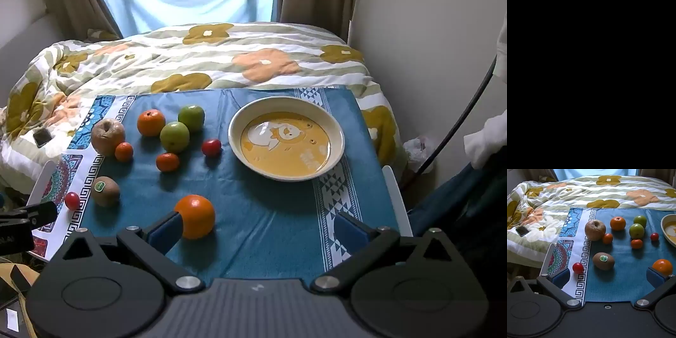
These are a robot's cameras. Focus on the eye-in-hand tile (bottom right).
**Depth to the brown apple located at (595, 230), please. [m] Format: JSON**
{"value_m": 0.364}

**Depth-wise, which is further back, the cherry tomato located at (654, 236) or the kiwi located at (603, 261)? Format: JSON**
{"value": "cherry tomato"}

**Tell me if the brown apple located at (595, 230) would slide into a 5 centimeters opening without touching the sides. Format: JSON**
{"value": false}

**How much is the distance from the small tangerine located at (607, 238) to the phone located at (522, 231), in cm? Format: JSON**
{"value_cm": 73.6}

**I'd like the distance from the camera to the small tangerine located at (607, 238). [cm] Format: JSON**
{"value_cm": 37.8}

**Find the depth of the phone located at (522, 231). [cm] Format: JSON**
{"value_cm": 72.4}

